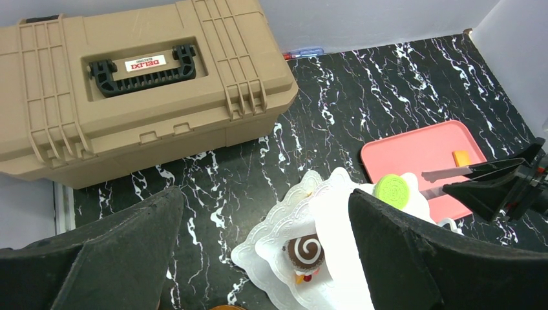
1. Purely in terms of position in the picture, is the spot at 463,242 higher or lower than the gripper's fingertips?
lower
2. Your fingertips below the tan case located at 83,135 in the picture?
yes
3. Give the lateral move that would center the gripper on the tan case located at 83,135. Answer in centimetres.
24.1 centimetres to the left
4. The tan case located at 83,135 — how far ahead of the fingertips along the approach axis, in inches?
6.8 inches
